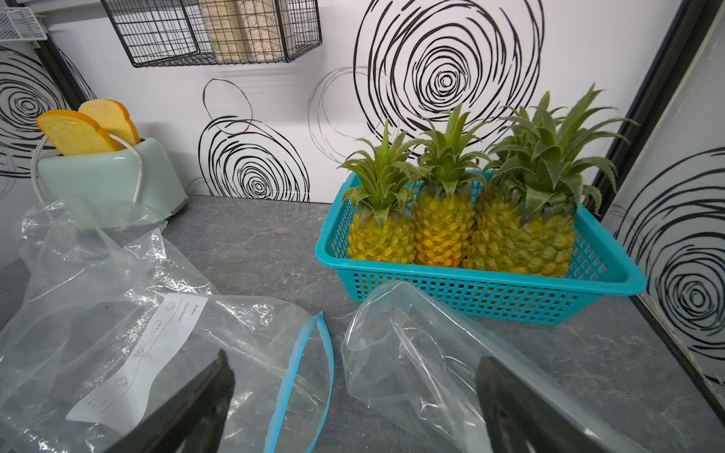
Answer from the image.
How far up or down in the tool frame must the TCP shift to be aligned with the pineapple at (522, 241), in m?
0.050 down

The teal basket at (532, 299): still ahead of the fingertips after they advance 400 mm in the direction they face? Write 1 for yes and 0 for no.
0

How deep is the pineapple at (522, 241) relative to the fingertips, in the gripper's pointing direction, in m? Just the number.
0.178

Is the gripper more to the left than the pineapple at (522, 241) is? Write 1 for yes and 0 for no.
1

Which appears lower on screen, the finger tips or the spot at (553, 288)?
the finger tips

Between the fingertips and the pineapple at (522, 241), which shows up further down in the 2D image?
the fingertips

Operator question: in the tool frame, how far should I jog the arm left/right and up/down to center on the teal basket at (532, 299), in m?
0.203 right, 0.114 down

